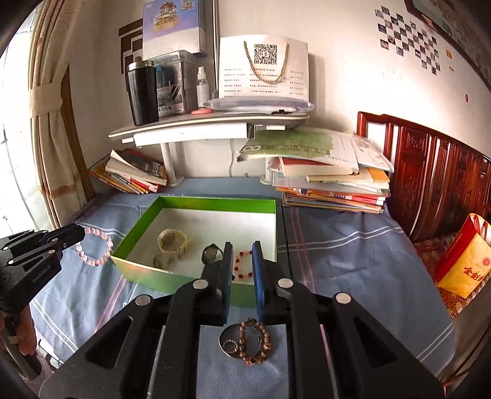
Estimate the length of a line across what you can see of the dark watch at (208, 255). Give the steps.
Physical size ≈ 4.2 cm
Edges: (201, 262), (218, 247)
Apparent size = sqrt((218 - 201)^2 + (262 - 247)^2) = 23 px
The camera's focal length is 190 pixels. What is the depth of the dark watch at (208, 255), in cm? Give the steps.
Depth = focal length * physical size / apparent size = 190 * 4.2 / 23 = 34.7 cm
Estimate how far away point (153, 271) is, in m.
0.247
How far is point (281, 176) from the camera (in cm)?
44.4
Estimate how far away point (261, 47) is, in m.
0.358
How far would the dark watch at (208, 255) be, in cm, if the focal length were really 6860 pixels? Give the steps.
Depth = focal length * physical size / apparent size = 6860 * 4.2 / 23 = 1252.7 cm
